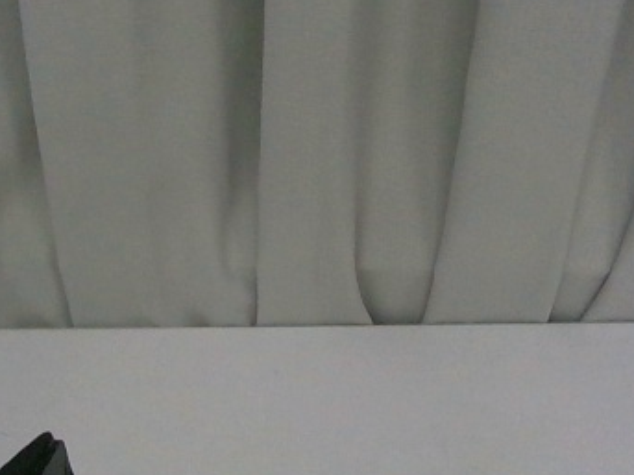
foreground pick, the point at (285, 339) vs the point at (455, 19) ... point at (455, 19)
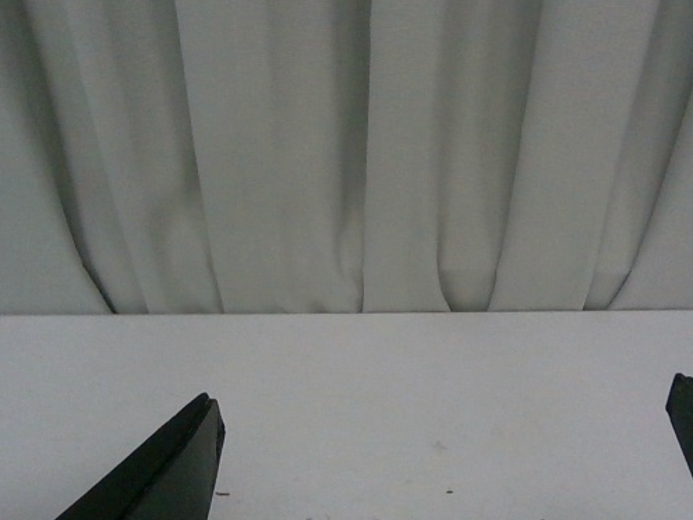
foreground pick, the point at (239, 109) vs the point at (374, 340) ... point at (239, 109)
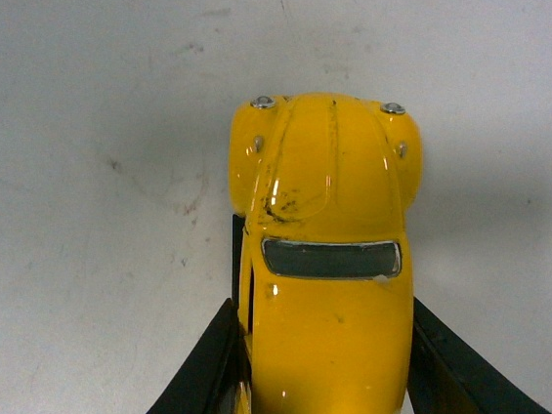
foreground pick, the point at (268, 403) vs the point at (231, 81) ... point at (268, 403)
